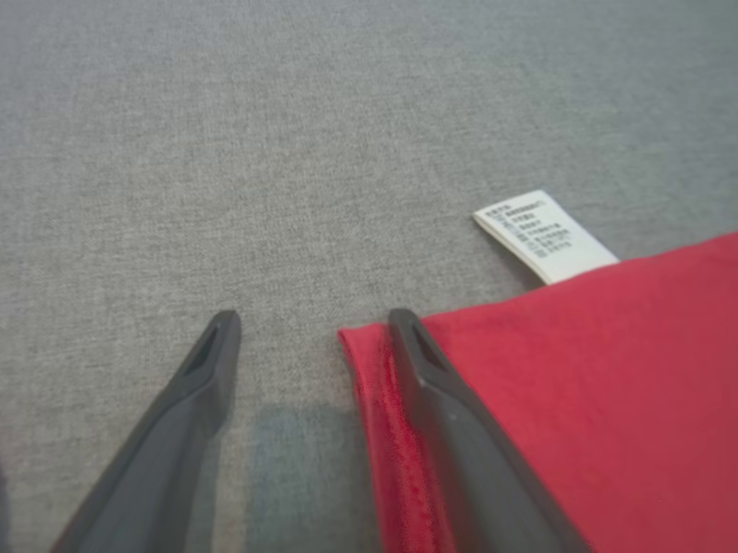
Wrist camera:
[request] farther from camera: pixel (254, 452) or pixel (729, 149)?
[reply] pixel (729, 149)
[request] Give me the range from the camera to the red hem at (639, 384). Report lengths in millimeters. Just the number.
[reply] 100
[request] Next, the distance between the red hem at (639, 384) and pixel (729, 149). Report lengths in millimeters. Just the number.
[reply] 119
